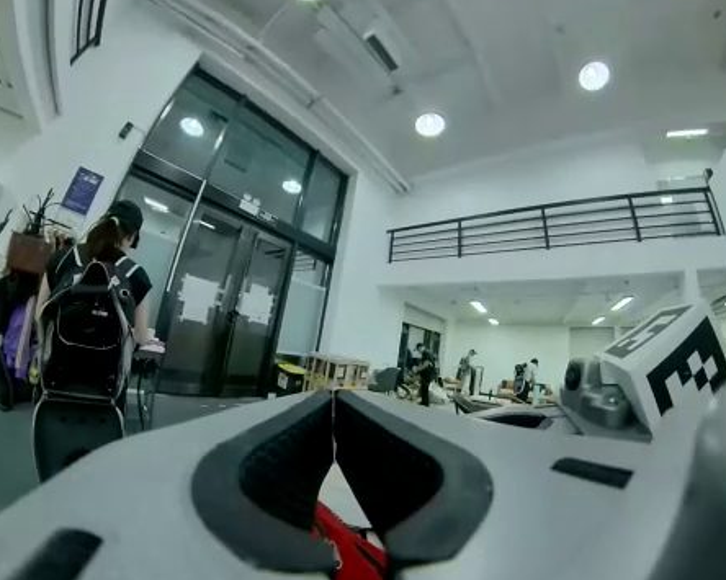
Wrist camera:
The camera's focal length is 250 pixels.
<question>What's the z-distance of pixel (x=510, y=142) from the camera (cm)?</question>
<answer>about 414.0 cm</answer>
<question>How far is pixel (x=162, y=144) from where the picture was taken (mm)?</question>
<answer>about 2155 mm</answer>
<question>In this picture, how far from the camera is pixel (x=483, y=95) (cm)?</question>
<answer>about 337.9 cm</answer>
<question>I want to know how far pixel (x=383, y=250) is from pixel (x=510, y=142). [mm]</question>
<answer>about 3465 mm</answer>
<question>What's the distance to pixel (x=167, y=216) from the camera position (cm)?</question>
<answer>about 232.0 cm</answer>
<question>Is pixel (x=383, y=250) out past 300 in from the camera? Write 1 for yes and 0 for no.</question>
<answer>0</answer>
